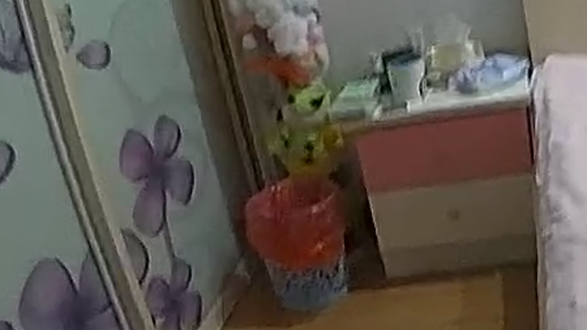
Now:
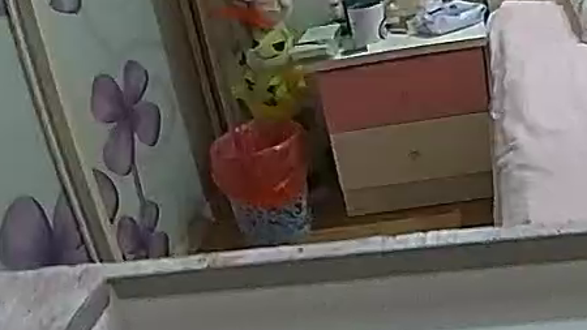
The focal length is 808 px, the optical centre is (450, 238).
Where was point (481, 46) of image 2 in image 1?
[525, 105]
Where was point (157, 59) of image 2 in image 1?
[190, 114]
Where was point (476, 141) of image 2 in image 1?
[519, 204]
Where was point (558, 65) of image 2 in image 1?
out of view
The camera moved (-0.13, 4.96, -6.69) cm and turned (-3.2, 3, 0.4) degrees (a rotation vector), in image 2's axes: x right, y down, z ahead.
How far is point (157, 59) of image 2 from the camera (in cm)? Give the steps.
Match in image 1: (190, 114)
Lens distortion: too large to triangulate
Depth by eye ≈ 206.4 cm
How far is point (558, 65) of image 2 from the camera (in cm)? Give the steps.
Match in image 1: out of view, so can't triangulate
Depth by eye ≈ 169.9 cm
